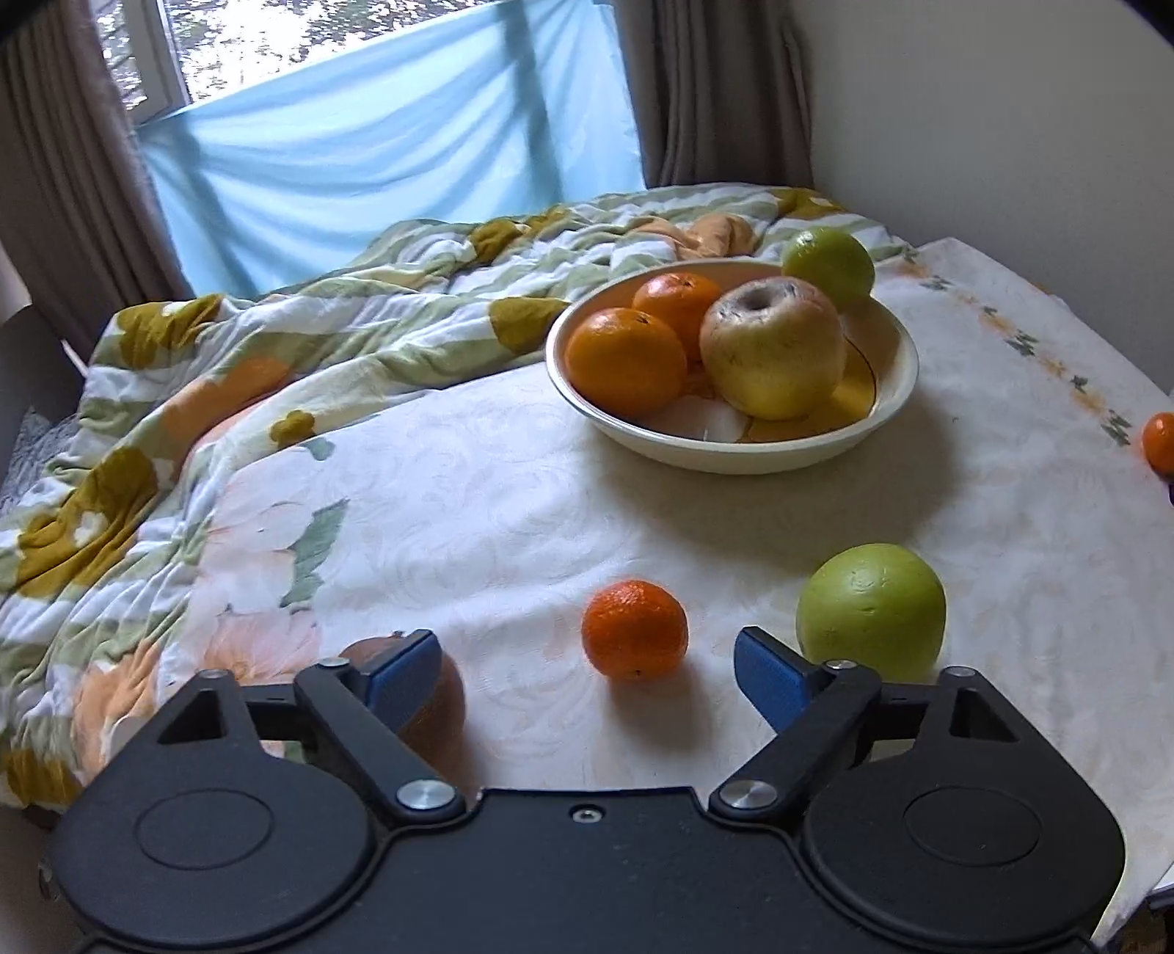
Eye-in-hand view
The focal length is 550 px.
A horizontal scan of the image sees the green apple located at (x=871, y=602) before the small mandarin located at (x=634, y=629). At which edge, right or left, does the scan finish?
A) left
B) right

A)

Seen from the camera, is the motion left or right when the hand shifts sideways from where the green apple located at (x=871, y=602) is to where the small mandarin located at (x=634, y=629) is?
A) right
B) left

B)

